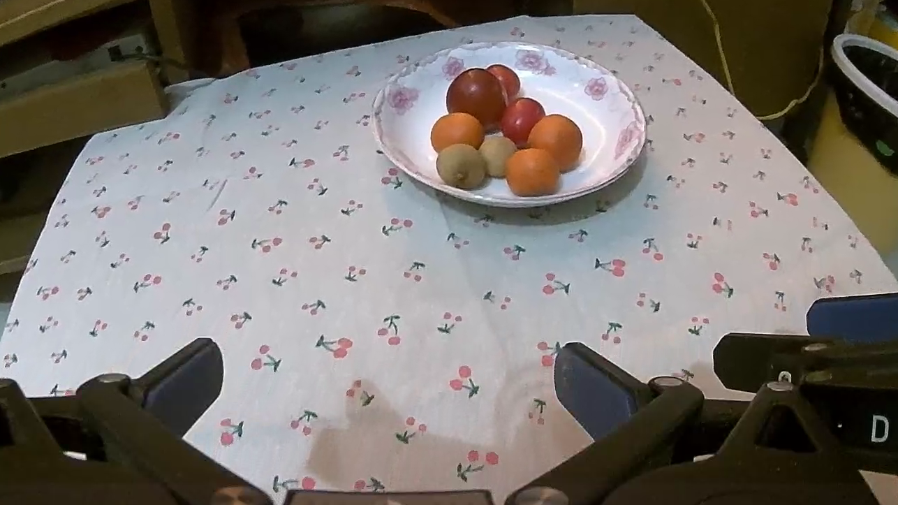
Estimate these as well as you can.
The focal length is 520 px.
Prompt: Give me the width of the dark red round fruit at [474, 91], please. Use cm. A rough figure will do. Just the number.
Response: 4

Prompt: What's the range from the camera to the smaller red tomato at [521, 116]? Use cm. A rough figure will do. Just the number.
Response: 32

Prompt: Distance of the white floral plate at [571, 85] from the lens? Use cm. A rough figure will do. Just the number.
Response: 37

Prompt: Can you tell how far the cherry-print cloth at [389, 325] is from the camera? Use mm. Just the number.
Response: 263

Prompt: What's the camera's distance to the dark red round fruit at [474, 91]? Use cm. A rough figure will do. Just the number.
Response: 33

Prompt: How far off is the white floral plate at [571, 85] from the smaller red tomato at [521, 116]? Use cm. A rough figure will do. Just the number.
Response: 8

